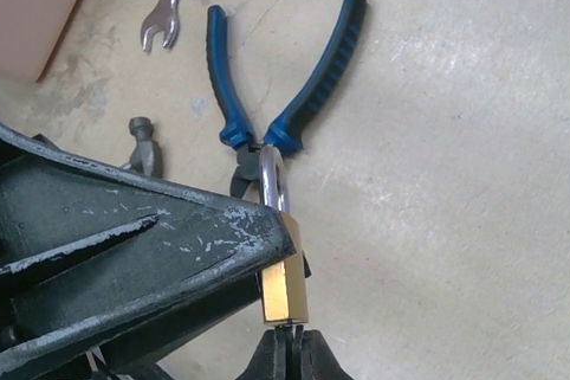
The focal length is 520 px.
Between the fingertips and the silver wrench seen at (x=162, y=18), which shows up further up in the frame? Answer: The silver wrench seen at (x=162, y=18).
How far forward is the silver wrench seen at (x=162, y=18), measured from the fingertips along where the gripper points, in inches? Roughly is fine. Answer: Roughly 12 in.
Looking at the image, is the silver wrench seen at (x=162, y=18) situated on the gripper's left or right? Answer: Left.
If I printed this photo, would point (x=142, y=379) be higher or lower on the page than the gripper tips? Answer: Lower.
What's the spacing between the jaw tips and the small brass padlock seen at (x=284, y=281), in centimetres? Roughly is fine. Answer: Roughly 2 cm.
